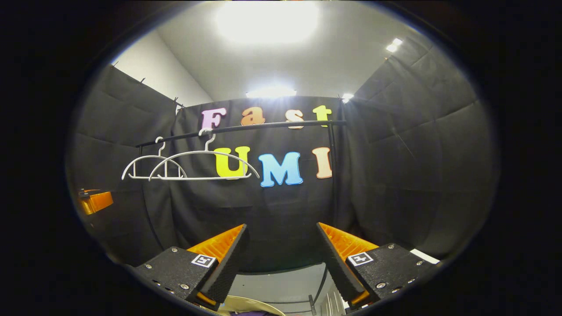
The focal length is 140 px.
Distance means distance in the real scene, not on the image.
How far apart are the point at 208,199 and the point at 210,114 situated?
0.95 metres

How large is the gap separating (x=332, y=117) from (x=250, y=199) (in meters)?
1.16

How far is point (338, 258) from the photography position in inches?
2.92

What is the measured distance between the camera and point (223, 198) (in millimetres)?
1039

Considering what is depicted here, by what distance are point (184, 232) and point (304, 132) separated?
155.8 centimetres

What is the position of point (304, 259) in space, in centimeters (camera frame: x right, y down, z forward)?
(20.7, 103.9, 100.4)

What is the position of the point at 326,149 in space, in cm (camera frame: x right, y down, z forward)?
(40.2, -12.6, 120.9)

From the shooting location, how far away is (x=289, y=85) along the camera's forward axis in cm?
262.5

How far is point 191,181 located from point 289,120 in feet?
3.58

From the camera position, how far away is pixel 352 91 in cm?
274.0

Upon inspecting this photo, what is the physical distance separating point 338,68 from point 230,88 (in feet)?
7.52

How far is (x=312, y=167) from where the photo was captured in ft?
3.85

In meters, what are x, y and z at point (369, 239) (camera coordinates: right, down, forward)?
(0.630, 0.637, 0.714)

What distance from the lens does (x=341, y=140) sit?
1.21m

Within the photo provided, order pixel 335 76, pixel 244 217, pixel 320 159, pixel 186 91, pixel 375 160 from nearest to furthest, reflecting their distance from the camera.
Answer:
pixel 375 160
pixel 244 217
pixel 320 159
pixel 186 91
pixel 335 76

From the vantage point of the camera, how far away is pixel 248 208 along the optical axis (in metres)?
1.04

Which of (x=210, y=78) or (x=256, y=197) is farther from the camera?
(x=210, y=78)

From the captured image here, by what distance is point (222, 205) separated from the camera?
1.02m

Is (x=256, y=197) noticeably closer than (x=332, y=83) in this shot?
Yes

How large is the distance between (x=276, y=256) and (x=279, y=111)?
1.54m

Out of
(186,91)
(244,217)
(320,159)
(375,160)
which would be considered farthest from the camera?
(186,91)

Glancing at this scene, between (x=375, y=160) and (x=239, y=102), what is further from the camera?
(x=239, y=102)

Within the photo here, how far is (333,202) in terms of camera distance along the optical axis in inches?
43.67
